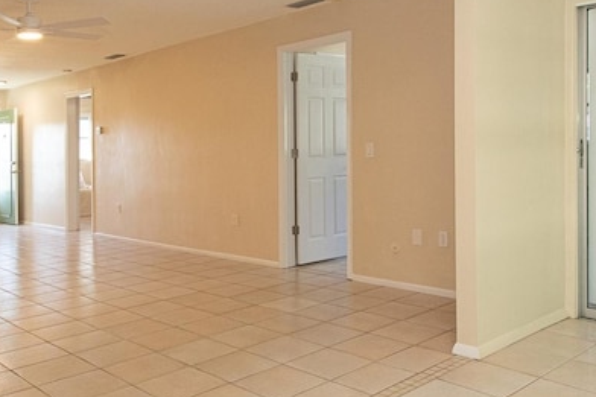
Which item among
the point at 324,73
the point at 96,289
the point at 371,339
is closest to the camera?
the point at 371,339

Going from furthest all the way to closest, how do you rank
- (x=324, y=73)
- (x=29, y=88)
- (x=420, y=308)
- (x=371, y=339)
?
(x=29, y=88), (x=324, y=73), (x=420, y=308), (x=371, y=339)

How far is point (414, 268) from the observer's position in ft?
15.9

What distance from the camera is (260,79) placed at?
5988mm

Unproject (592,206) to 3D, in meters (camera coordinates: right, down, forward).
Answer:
(1.87, 0.05, 3.98)

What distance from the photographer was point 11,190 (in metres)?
10.4

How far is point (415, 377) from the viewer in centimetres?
305

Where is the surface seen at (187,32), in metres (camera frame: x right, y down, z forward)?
(-1.13, -1.70, 6.36)

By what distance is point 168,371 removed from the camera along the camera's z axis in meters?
3.17

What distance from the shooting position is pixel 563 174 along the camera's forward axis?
3.99m

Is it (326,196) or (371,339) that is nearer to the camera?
(371,339)

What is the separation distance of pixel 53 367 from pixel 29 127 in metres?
7.76

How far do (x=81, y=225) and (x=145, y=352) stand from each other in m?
6.86

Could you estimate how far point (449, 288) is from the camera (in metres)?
4.62

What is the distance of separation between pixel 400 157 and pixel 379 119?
14.6 inches

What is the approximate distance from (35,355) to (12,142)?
25.6 ft

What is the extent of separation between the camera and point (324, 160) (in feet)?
20.4

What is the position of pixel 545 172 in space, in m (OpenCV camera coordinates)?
(1.51, -0.16, 3.83)

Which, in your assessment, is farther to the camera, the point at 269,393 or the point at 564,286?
the point at 564,286

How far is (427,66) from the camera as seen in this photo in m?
4.65

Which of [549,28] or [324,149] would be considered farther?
[324,149]

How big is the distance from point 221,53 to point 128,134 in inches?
85.2

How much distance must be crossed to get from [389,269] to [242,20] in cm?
271
